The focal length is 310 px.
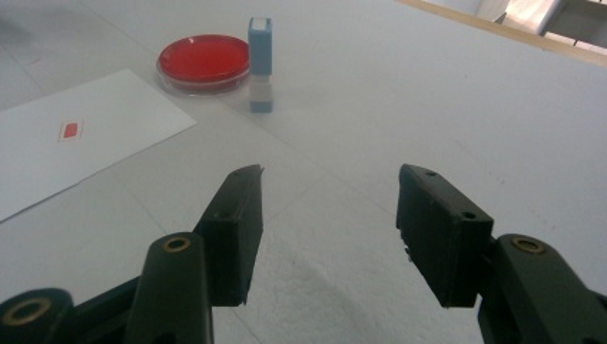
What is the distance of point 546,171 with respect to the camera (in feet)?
0.663

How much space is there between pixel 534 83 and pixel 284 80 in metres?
0.224

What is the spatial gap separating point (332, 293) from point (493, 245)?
86 millimetres

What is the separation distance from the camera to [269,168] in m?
0.191

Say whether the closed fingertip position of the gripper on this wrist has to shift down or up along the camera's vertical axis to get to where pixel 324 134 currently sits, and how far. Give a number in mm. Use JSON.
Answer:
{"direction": "up", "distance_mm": 32}

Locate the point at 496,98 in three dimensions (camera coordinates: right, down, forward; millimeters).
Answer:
(161, -61, 258)

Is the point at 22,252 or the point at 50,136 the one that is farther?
the point at 50,136

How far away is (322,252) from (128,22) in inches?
13.05

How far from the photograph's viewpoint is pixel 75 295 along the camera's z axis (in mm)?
132

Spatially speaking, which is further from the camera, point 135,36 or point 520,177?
point 135,36

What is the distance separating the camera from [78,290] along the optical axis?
0.135 meters

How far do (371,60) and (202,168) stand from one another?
19.1 cm

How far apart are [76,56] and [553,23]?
1704mm

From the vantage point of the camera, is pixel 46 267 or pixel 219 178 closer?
pixel 46 267

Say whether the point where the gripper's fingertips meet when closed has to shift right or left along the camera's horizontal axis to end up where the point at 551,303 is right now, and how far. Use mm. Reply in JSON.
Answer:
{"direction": "right", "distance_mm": 32}

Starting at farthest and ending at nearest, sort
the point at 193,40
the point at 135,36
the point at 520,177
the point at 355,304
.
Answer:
the point at 135,36 → the point at 193,40 → the point at 520,177 → the point at 355,304

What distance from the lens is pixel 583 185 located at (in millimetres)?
195

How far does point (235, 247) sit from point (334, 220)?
0.333 feet

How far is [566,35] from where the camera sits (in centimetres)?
129.6

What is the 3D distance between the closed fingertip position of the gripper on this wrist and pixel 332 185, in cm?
7.2

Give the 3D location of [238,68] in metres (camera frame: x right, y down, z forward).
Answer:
(-0.051, -0.081, 0.245)

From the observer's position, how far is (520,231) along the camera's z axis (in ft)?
0.553

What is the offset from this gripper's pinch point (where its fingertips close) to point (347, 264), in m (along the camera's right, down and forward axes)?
(0.012, 0.038, 0.037)

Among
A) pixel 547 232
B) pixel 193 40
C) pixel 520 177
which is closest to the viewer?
pixel 547 232

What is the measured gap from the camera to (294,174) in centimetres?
18.9

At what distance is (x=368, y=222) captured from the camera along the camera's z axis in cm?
16.7

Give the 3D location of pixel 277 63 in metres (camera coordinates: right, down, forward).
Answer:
(-0.023, -0.097, 0.280)
